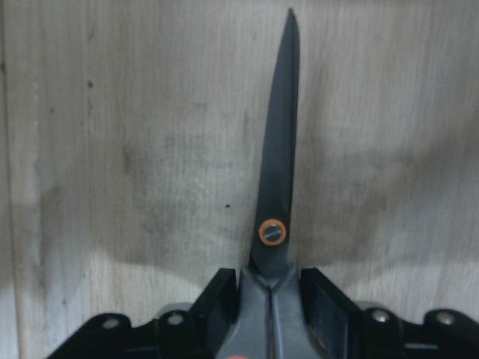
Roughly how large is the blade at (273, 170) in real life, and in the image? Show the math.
Actual size ≈ 9.8 cm
Opposite edges: (267, 280), (282, 35)
Apparent size = √((282 - 267)² + (280 - 35)²) = 245 px
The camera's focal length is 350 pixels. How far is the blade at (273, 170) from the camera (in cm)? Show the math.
Distance = focal length · actual size / apparent size = 350 · 9.8 / 245 = 14.0 cm
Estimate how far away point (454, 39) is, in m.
0.139
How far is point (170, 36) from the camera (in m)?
0.138
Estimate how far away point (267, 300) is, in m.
0.133
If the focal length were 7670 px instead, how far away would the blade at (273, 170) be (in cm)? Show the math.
Distance = focal length · actual size / apparent size = 7670 · 9.8 / 245 = 306.8 cm
